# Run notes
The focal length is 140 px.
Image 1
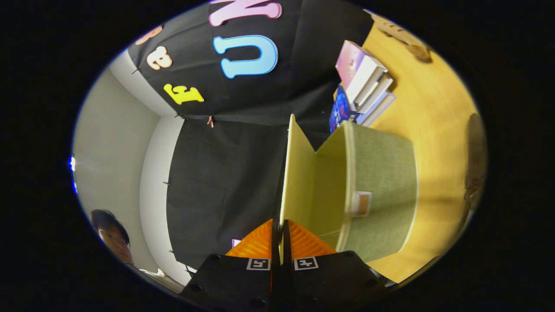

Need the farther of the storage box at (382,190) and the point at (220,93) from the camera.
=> The point at (220,93)
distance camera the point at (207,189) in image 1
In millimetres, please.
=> About 1115 mm
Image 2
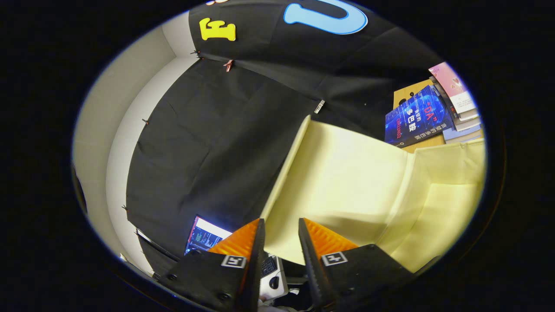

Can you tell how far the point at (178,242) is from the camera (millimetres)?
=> About 740 mm
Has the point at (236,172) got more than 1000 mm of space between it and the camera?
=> No
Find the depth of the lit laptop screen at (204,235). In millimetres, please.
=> About 608 mm
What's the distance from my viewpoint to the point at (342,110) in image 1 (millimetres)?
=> About 432 mm
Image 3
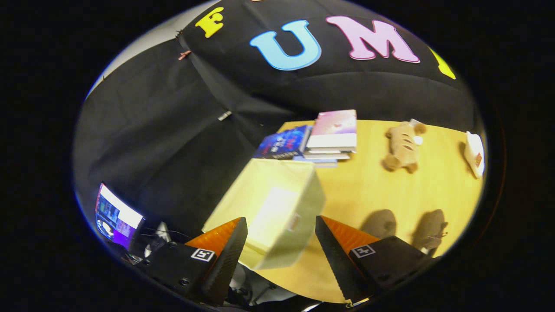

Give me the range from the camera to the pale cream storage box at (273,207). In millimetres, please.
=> About 447 mm
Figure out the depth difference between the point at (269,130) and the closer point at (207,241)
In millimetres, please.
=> About 1040 mm
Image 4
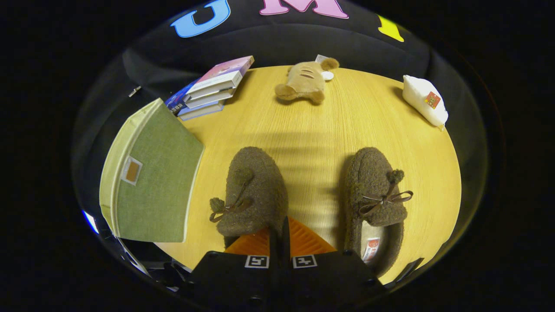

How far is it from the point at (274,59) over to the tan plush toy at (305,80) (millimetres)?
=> About 379 mm
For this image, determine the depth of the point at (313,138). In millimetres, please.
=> About 269 mm
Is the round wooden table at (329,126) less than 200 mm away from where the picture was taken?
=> No
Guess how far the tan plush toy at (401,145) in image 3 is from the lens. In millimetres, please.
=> About 319 mm
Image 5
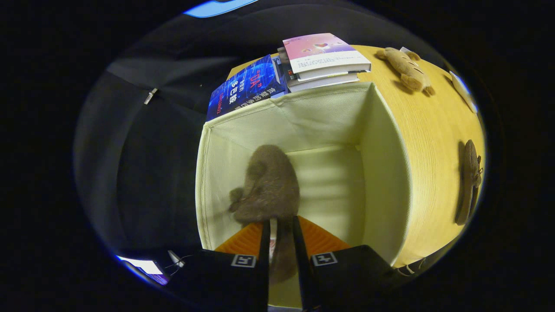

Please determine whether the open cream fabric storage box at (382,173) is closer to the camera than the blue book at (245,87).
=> Yes
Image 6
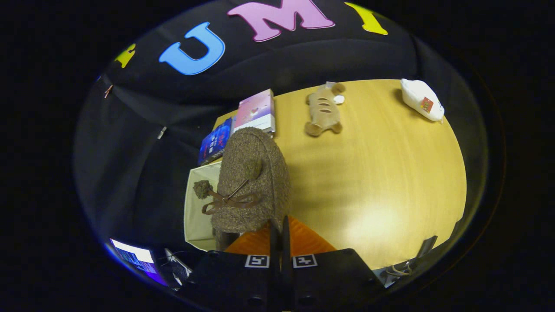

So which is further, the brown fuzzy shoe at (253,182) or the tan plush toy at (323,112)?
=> The tan plush toy
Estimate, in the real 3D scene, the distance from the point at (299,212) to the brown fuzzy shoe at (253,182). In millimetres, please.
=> About 285 mm
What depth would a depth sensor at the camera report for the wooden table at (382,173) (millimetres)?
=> About 314 mm
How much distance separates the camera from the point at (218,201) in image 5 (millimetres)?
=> About 161 mm
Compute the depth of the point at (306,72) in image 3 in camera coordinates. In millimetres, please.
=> About 568 mm
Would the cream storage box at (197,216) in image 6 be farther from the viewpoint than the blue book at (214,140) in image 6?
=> No
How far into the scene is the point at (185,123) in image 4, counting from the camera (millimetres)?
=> About 383 mm
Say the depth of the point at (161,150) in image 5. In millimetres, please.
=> About 546 mm
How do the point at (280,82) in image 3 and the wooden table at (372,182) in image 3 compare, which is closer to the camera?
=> The wooden table at (372,182) in image 3
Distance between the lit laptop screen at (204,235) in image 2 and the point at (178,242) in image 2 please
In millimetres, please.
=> About 531 mm
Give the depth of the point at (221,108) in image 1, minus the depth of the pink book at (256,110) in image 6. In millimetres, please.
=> 549 mm
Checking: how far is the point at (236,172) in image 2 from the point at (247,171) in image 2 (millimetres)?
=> About 68 mm
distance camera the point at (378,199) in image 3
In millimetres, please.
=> About 312 mm
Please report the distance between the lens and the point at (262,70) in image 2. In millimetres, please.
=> About 816 mm
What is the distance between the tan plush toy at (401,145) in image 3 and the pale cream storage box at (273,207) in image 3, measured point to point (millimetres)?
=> About 476 mm
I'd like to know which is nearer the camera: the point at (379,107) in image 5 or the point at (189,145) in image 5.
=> The point at (379,107) in image 5
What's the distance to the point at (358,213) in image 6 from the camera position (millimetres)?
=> About 304 mm
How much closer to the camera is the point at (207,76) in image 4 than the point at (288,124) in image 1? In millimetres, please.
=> 809 mm
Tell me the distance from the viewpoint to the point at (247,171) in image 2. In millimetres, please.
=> About 833 mm
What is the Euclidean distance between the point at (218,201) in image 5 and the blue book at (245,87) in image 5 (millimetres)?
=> About 313 mm
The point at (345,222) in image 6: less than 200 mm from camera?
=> No
